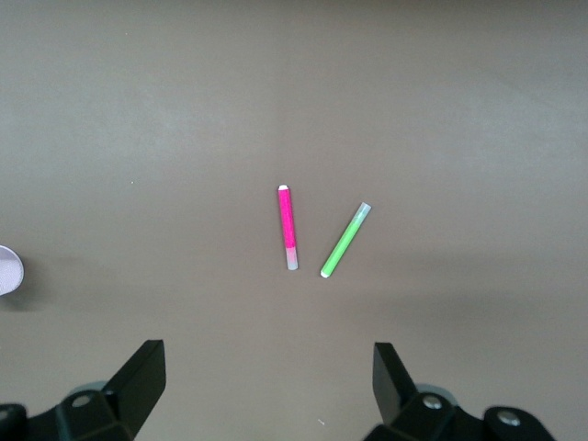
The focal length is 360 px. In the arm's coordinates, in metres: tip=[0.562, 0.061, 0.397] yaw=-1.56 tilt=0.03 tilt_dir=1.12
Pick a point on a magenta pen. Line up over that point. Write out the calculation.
Magenta pen: at (289, 229)
Where the gripper would land: (293, 234)
Gap right in the image ≈ -0.006 m
Gap up in the image ≈ 0.008 m
Image right, in the arm's axes = (cos(yaw), sin(yaw)) = (cos(-1.56), sin(-1.56)) = (0.011, -1.000)
Image up, in the arm's axes = (-sin(yaw), cos(yaw)) = (1.000, 0.011)
Move = gap right × image right + gap up × image up = -0.006 × (0.011, -1.000) + 0.008 × (1.000, 0.011) = (0.008, 0.006) m
Target = tip + move = (0.562, 0.061) + (0.008, 0.006) = (0.570, 0.067) m
Distance to move = √(0.008² + 0.006²) = 0.010 m
Already lined up (within 0.02 m)? 0.010 < 0.02, so yes
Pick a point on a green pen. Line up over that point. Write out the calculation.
Green pen: at (344, 241)
Where the gripper would land: (293, 234)
Gap right in the image ≈ 0.080 m
Gap up in the image ≈ -0.012 m
Image right, in the arm's axes = (cos(yaw), sin(yaw)) = (cos(-1.56), sin(-1.56)) = (0.011, -1.000)
Image up, in the arm's axes = (-sin(yaw), cos(yaw)) = (1.000, 0.011)
Move = gap right × image right + gap up × image up = 0.080 × (0.011, -1.000) + (-0.012) × (1.000, 0.011) = (-0.011, -0.080) m
Target = tip + move = (0.562, 0.061) + (-0.011, -0.080) = (0.551, -0.019) m
Distance to move = √((-0.011)² + (-0.080)²) = 0.081 m
Already lined up (within 0.02 m)? 0.081 ≥ 0.02, so no
